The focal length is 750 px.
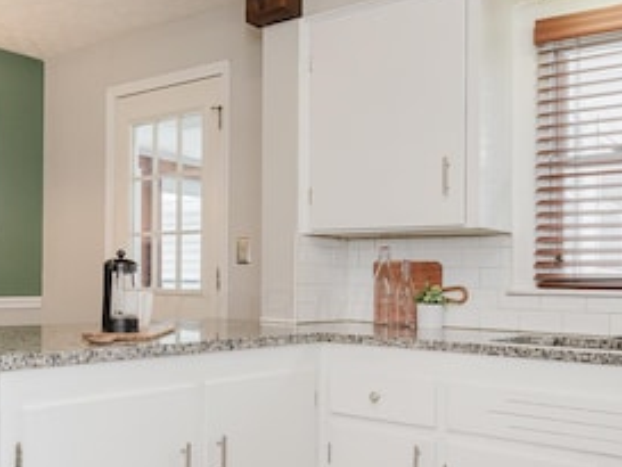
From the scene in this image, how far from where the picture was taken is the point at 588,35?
2.77 meters

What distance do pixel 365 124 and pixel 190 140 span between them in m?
1.47

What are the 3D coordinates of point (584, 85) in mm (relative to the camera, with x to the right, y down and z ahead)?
(971, -517, 2790)

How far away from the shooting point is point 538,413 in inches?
82.4

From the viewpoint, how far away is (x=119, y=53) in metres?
4.45

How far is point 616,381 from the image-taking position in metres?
2.00

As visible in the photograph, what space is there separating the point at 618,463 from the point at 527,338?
27.1 inches

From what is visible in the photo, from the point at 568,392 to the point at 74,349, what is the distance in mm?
1319

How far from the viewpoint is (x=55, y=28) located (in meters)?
4.32

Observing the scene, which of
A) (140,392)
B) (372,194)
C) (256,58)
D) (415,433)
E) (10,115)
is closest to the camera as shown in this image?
(140,392)

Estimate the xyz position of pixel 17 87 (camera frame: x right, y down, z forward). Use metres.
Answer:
(-1.86, -0.91, 4.78)

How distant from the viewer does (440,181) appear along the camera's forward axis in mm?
2698

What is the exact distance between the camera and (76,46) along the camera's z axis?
15.3 ft

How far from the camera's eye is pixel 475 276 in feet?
9.67

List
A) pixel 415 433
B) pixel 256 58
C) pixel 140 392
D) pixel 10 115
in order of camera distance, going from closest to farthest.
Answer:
pixel 140 392 < pixel 415 433 < pixel 256 58 < pixel 10 115

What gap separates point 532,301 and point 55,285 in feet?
10.3

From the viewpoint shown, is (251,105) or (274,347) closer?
(274,347)

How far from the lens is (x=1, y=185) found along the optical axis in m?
4.63

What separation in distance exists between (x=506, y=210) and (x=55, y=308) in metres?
3.13

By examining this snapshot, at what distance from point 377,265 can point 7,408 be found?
5.98ft

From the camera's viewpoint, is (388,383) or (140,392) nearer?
(140,392)

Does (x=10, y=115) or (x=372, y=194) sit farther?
(x=10, y=115)

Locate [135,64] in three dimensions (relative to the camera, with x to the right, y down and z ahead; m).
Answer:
(-1.01, -0.95, 4.36)
